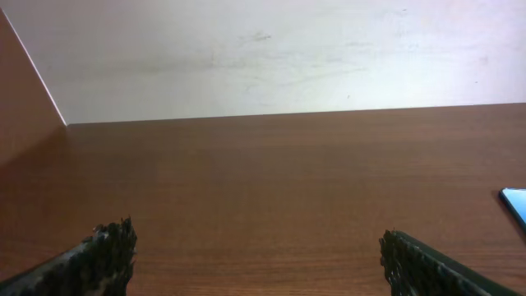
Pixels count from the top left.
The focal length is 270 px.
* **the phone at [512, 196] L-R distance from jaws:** Right by 30.9 centimeters
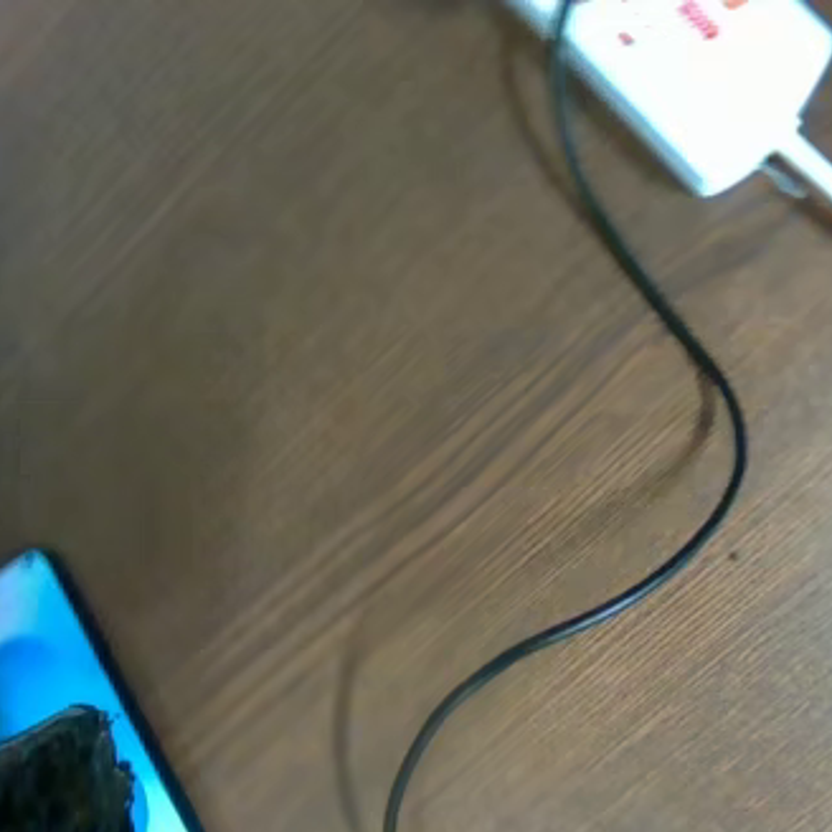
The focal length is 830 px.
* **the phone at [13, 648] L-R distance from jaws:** Left by 21.0 centimeters
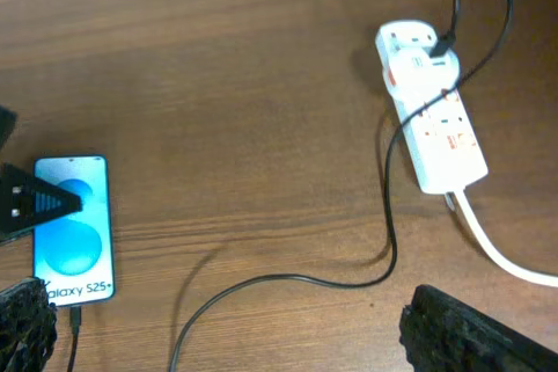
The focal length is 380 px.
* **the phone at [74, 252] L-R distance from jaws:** Left by 15.9 centimeters
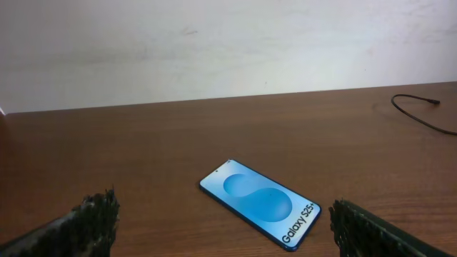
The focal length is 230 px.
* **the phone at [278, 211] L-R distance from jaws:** Right by 6.3 centimeters
